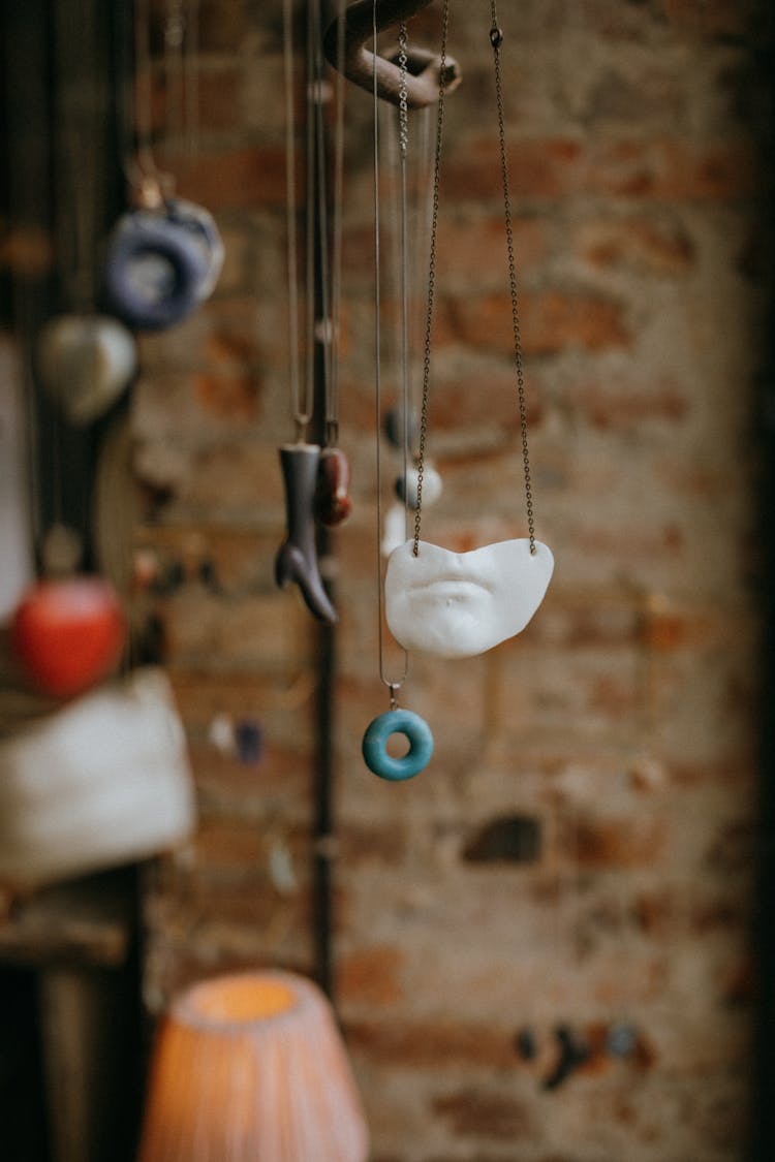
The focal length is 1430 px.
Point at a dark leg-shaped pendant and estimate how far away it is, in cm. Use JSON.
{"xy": [302, 530], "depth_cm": 51.3}
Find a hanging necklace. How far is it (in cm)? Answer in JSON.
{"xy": [396, 715], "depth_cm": 47.2}
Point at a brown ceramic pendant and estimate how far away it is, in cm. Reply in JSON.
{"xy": [333, 489], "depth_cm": 50.4}
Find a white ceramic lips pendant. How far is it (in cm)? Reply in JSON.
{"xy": [464, 595], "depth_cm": 44.4}
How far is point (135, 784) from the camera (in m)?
0.727
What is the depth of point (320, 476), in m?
0.506
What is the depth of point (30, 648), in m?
0.739
